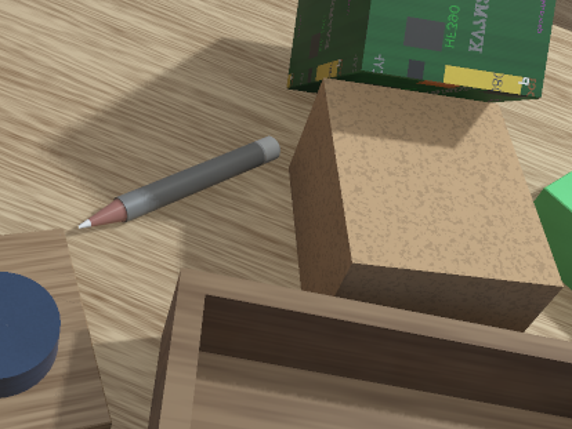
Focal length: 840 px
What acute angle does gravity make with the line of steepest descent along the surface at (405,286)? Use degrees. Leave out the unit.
0
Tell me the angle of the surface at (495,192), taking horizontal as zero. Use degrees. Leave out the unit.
0
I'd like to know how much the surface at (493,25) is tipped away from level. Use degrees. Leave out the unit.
45
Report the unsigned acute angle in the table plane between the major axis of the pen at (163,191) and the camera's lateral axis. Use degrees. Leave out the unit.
40
